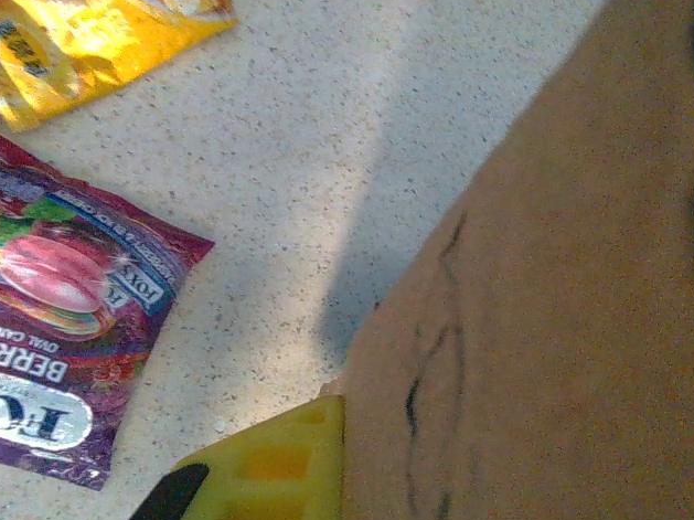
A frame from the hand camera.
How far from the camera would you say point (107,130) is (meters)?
Looks like 0.26 m.
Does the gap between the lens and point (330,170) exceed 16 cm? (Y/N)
Y
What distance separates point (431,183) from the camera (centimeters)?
Point (431,183) sits about 33 cm away.
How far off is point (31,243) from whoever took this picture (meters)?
Looks like 0.22 m.
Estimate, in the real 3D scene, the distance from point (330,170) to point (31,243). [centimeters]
18 cm
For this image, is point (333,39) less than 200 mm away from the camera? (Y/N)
N
